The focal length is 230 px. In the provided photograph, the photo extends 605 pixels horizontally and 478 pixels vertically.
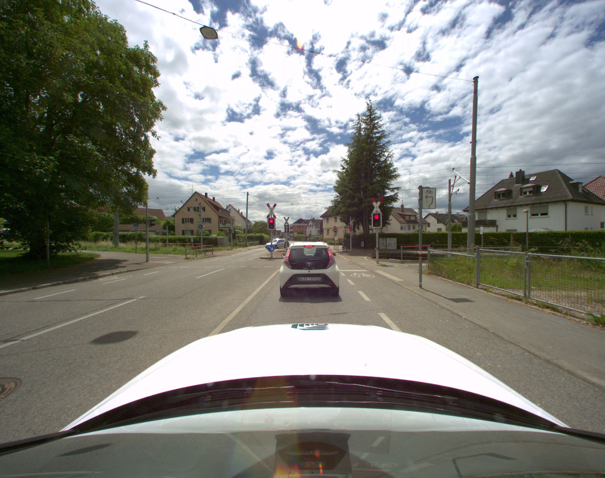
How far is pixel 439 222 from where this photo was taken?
68.0m

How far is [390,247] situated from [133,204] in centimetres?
2487

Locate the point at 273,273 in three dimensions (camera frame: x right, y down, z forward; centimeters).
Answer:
(-148, 159, 1014)

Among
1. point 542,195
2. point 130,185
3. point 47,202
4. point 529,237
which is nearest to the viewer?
point 47,202

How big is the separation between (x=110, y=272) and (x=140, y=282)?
12.3ft

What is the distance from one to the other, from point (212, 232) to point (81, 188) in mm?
47119

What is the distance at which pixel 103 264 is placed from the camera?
13.4 m

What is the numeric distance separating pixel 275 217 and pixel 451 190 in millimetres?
16648

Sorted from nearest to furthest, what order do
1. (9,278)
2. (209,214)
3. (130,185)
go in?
(9,278) → (130,185) → (209,214)

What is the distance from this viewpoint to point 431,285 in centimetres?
719

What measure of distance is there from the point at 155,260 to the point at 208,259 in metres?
3.51

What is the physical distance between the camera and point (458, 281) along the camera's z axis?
743 centimetres

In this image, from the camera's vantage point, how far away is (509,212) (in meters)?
32.4

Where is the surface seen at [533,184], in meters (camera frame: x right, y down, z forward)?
(30.67, -7.06, 30.66)

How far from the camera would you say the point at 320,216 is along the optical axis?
195ft

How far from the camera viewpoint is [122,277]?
974 cm

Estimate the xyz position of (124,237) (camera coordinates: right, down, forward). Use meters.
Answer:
(-34.97, -0.12, 43.43)

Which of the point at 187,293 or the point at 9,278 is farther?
the point at 9,278

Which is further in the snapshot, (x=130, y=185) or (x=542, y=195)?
(x=542, y=195)

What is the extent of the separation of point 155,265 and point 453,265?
15603 mm

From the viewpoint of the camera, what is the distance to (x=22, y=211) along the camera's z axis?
1054 centimetres

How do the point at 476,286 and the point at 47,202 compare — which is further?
the point at 47,202

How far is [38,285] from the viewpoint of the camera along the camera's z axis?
776 cm
